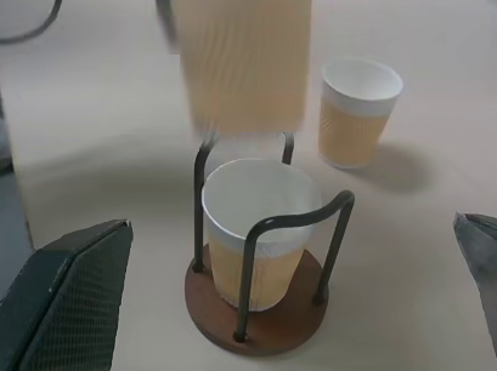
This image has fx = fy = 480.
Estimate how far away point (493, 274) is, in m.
0.09
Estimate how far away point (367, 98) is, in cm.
41.7
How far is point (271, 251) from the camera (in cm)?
25.9
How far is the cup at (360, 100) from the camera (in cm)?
43.6
